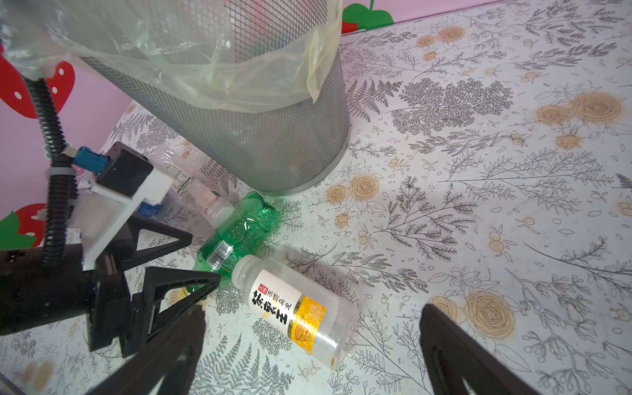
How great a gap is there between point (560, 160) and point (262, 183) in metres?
0.359

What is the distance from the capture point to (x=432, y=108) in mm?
332

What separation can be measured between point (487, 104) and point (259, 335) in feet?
1.374

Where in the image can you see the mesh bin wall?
(256, 144)

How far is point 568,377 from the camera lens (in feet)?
0.603

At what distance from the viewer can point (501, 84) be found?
31.3cm

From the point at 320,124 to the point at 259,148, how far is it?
0.075 meters

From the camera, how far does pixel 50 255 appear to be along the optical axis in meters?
0.164

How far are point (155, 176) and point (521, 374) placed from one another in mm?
353

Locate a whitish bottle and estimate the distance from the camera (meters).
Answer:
[290, 304], 0.222 meters

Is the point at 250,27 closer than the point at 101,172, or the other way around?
the point at 250,27

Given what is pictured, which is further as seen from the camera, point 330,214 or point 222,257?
point 330,214

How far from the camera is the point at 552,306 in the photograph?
0.204 metres

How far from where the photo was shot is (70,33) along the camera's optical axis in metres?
0.114

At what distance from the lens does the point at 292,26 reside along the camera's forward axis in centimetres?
15.8

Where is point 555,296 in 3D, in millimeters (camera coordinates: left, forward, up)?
(-227, 206, -91)

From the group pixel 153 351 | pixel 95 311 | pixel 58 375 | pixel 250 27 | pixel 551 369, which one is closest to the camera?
pixel 153 351

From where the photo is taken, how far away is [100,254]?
0.599 feet

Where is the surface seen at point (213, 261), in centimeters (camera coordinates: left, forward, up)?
(12.1, 27.2, -7.9)
